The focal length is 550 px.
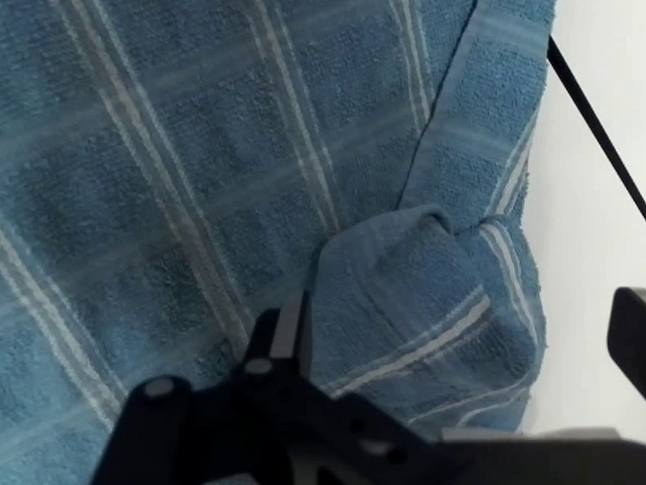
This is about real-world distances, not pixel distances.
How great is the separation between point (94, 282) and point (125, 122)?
0.196ft

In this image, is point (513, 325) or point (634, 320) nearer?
point (634, 320)

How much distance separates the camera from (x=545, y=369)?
344 millimetres

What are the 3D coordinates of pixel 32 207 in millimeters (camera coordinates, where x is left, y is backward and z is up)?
(98, -189, 12)

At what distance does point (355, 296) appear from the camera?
0.22 metres

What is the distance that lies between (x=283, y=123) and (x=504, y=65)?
0.337 feet

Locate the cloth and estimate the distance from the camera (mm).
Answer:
(148,119), 195 mm

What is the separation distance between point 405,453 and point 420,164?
173 millimetres

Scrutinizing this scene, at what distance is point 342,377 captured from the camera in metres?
0.23

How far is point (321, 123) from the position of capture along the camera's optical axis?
0.715ft

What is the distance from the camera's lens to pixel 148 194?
20.3 centimetres

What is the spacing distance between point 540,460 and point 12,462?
0.685 ft

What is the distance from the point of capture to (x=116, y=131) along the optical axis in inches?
7.59

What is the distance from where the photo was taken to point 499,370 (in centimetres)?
24.0

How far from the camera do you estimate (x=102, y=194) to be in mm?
198

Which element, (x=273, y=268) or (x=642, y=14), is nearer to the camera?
(x=273, y=268)

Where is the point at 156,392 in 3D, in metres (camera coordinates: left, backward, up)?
(0.032, -0.108, -0.029)

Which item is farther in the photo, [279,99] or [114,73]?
[279,99]
